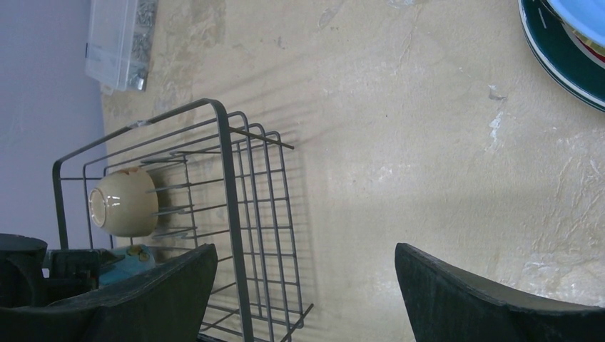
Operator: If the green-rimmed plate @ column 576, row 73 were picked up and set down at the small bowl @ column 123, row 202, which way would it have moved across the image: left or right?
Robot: left
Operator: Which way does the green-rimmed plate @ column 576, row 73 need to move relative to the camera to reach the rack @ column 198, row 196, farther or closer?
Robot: farther
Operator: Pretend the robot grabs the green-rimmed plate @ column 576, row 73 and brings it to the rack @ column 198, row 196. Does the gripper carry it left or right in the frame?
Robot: left
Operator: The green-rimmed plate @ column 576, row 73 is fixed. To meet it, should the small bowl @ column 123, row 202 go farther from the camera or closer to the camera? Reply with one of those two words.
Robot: closer
